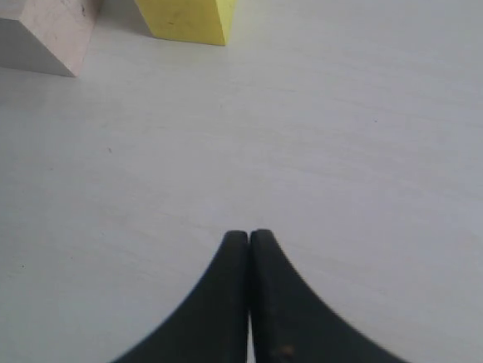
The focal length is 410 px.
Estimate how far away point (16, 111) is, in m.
0.325
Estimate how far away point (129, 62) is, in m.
0.330
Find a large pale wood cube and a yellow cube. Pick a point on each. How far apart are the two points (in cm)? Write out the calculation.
Large pale wood cube: pixel (39, 8), depth ≈ 27.0 cm
Yellow cube: pixel (184, 0), depth ≈ 27.9 cm
Difference across the image ≈ 9.4 cm
Depth difference = 27.9 - 27.0 = 0.9 cm
Total distance = √(difference across the image² + depth difference²) = √(9.4² + 0.9²) = 9.4 cm
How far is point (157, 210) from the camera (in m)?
0.292
